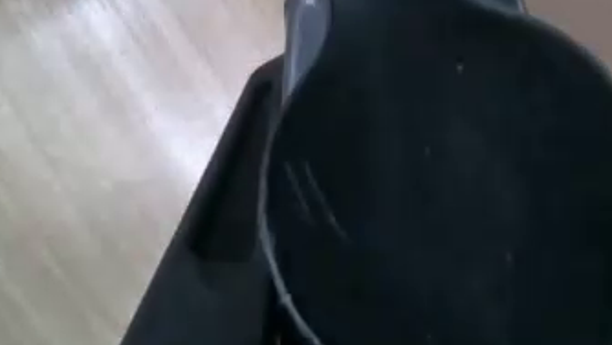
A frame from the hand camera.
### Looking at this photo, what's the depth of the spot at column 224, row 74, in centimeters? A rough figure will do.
33 cm

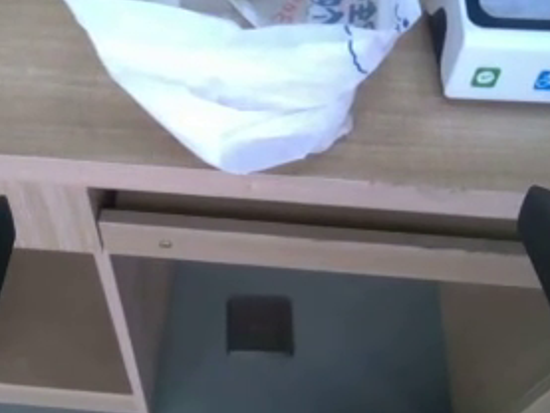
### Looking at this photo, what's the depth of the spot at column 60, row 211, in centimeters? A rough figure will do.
49 cm

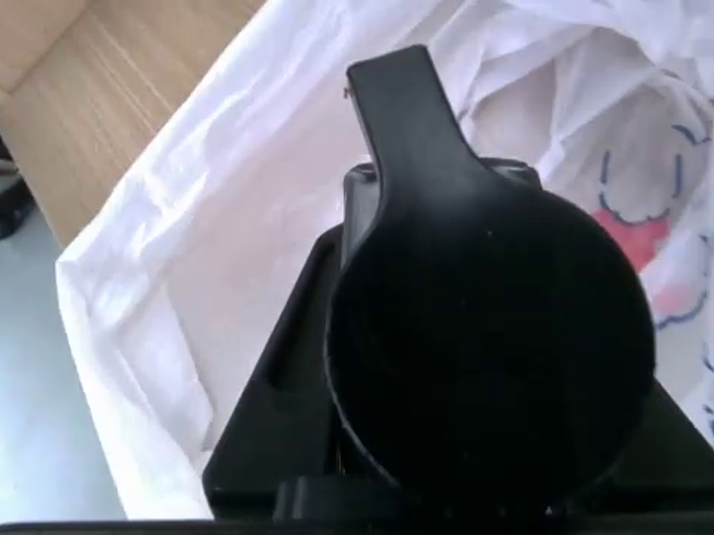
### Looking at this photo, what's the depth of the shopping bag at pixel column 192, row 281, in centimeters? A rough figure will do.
25 cm

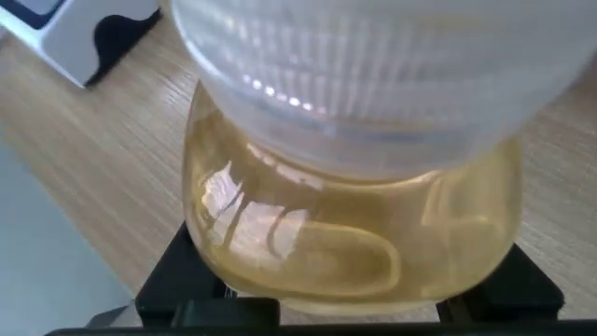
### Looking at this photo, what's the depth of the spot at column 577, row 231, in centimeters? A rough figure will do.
18 cm

